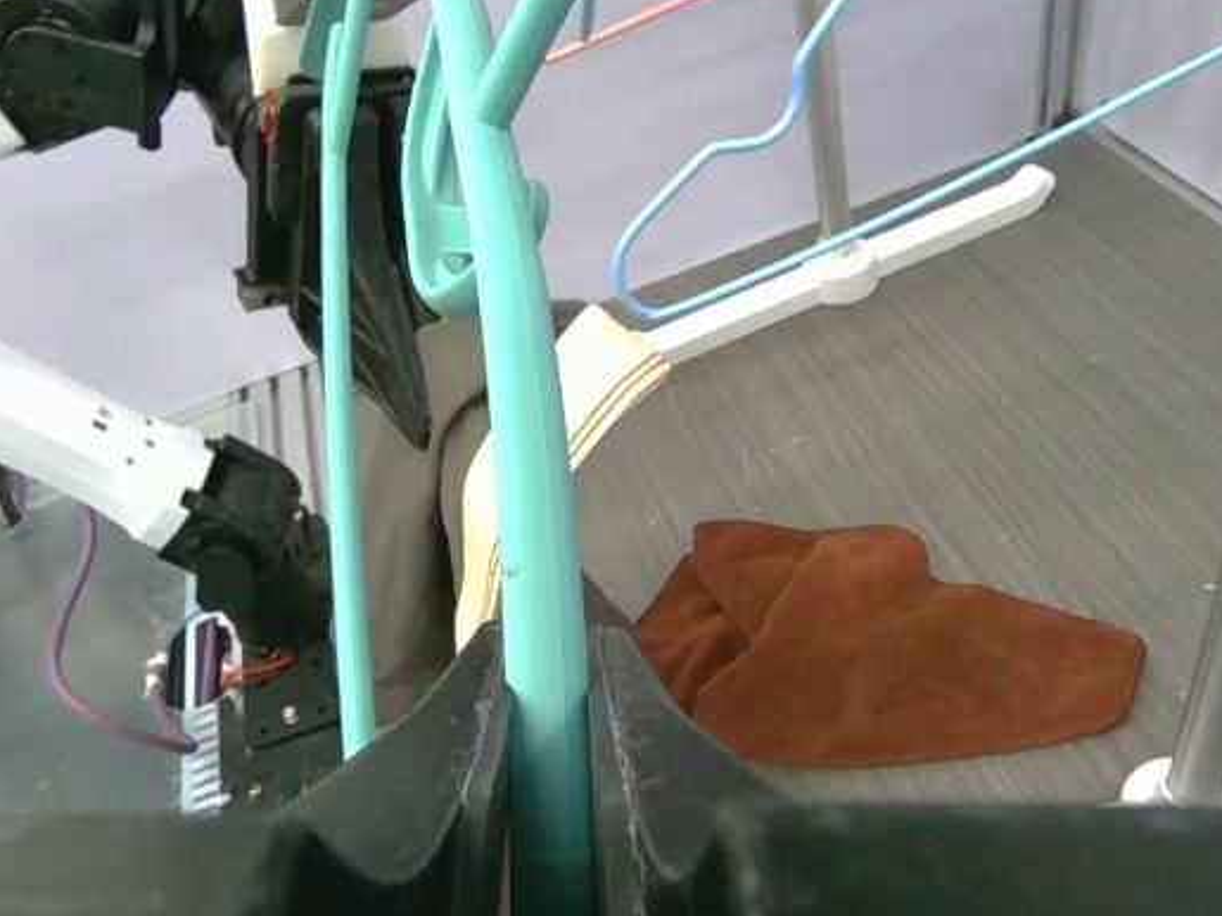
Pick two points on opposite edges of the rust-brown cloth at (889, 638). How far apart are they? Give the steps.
True size ≈ 13.8 cm
Opposite edges: (884, 765), (895, 528)
Size in the image = sqrt((895 - 884)^2 + (765 - 528)^2) = 237 px
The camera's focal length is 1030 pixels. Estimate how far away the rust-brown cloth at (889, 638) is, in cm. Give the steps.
Distance from the camera = focal length * true size / size in the image = 1030 * 13.8 / 237 = 60.0 cm
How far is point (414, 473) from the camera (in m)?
0.420
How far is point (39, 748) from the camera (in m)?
0.717
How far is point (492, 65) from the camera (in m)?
0.139
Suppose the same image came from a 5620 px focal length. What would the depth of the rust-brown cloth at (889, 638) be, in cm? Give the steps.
Distance from the camera = focal length * true size / size in the image = 5620 * 13.8 / 237 = 327.2 cm
